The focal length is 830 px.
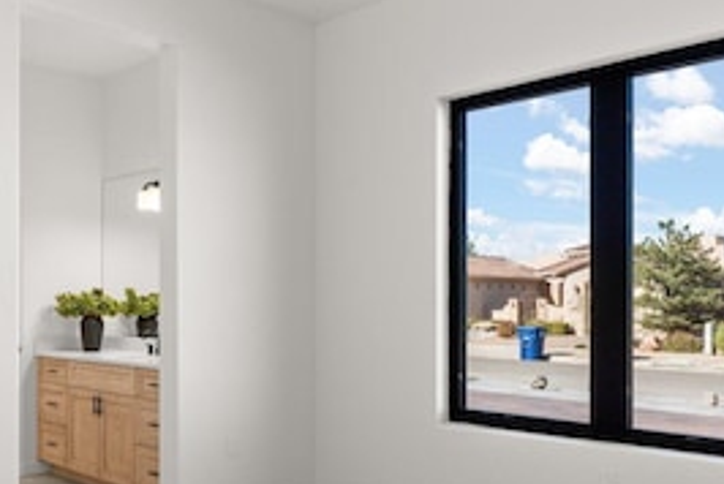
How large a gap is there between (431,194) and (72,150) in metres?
2.90

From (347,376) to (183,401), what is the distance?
992 millimetres

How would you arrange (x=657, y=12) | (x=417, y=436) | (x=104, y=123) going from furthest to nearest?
(x=104, y=123), (x=417, y=436), (x=657, y=12)

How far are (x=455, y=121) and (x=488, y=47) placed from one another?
1.46 feet

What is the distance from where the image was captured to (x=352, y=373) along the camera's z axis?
4715mm

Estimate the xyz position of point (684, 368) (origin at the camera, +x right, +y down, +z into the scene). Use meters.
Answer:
(1.34, 0.55, 3.67)

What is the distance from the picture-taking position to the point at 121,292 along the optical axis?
5.97 meters

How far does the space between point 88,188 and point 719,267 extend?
4.25 metres

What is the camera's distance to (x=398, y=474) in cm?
444

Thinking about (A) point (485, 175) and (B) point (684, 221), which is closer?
(B) point (684, 221)

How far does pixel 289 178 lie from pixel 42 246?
6.70 ft

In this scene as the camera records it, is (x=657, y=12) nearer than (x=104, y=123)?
Yes

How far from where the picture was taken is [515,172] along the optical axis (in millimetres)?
4319

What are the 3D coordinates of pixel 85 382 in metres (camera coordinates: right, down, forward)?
(-1.73, 0.88, 4.98)

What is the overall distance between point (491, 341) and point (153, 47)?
2.31 m

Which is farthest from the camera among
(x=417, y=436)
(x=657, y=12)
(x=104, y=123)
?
(x=104, y=123)

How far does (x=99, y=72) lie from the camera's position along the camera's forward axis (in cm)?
594

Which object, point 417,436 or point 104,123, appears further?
point 104,123

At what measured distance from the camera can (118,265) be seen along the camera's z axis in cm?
598

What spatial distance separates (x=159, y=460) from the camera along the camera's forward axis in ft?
14.2

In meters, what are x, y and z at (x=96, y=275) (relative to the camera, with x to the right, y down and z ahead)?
(-1.97, 0.26, 5.97)

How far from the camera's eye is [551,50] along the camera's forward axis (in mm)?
4020

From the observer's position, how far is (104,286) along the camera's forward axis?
19.7 ft
